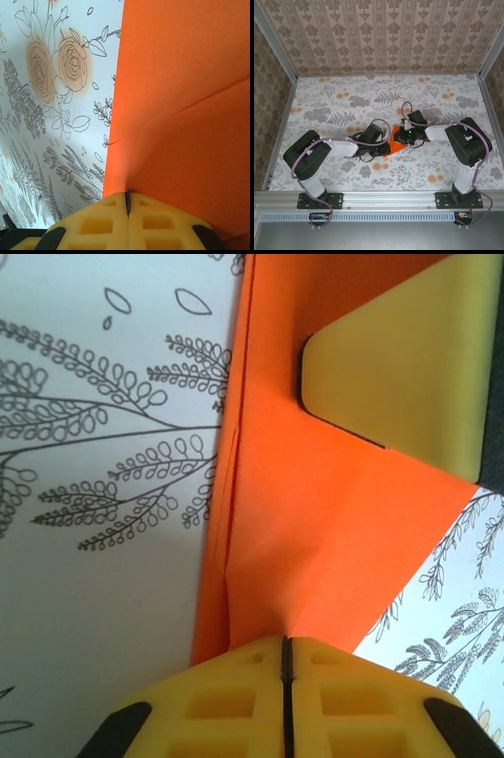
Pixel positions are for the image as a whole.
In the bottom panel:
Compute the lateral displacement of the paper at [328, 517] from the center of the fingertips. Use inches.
It's 0.4 inches to the right.
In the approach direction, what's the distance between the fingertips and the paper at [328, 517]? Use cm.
Approximately 1.9 centimetres.
